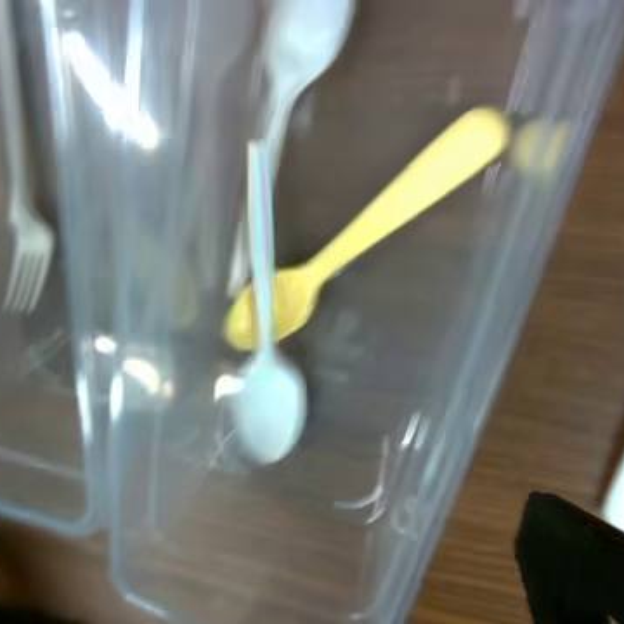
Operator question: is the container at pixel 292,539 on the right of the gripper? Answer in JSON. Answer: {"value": true}
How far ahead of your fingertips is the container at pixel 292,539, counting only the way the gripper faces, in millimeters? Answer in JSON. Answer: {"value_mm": 188}
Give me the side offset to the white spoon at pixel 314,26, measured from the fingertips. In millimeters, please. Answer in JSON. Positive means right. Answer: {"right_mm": 28}
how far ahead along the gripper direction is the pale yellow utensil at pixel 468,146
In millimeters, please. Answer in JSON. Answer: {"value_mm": 167}
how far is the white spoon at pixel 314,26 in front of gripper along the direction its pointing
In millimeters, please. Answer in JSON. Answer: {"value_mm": 194}
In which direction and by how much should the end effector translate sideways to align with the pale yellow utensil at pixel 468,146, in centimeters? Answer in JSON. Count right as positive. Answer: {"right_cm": 9.1}
